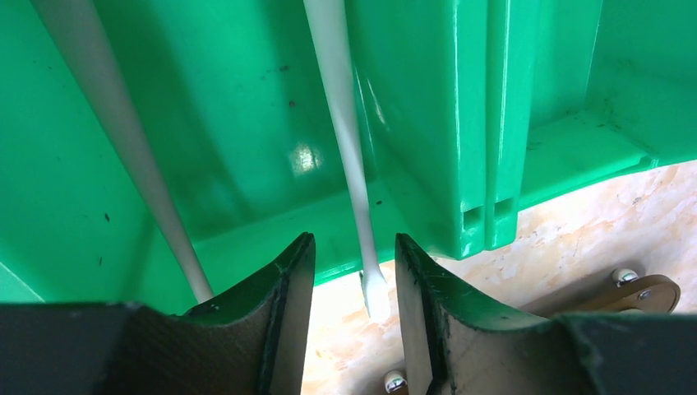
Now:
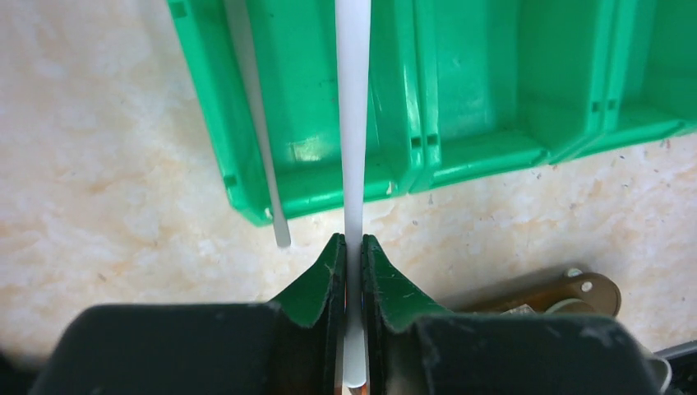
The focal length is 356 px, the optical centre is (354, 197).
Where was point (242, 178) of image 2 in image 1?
hidden
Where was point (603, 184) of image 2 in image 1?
[680, 168]
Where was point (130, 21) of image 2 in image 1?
out of view
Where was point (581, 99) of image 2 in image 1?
out of view
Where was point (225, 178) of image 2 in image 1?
hidden
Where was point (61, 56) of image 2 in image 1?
out of view
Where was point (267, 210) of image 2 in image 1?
hidden
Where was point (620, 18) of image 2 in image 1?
out of view
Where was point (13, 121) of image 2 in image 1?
out of view
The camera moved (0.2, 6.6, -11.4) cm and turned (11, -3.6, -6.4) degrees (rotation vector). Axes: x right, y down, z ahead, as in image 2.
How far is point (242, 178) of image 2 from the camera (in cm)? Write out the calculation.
Match in image 1: hidden, so can't triangulate
Depth by eye: about 20.9 cm
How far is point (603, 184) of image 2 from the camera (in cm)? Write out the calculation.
Match in image 1: (680, 168)
Lens distortion: small
With the camera's turn undone = (680, 168) rotated by (-11, 3.6, 6.4) degrees = (726, 278)
Disparity in x = 726 - 603 = 123 px
Pixels from centre = 726 - 354 = 372 px
Depth = (focal length * move right - pixels from centre * move ahead) / disparity = (356 * 0.2 - 372 * (-11.4)) / 123 = (71.2 - (-4240.8)) / 123 = 4312 / 123 = 35.1 cm
